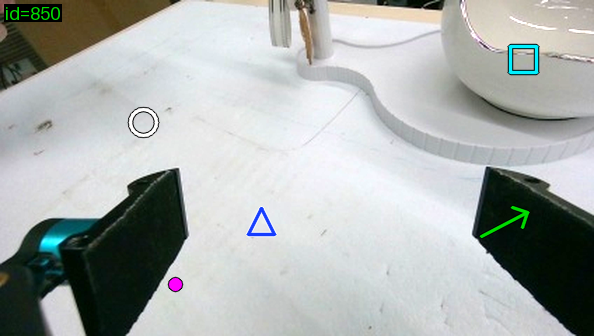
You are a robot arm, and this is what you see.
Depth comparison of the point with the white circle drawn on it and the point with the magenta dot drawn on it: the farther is the point with the white circle drawn on it.
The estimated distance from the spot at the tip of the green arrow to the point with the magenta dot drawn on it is 17.4 cm.
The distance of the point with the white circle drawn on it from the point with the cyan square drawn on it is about 31.1 cm.
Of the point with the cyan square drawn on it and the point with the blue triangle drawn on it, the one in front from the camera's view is the point with the cyan square drawn on it.
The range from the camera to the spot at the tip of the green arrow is 7.3 cm.
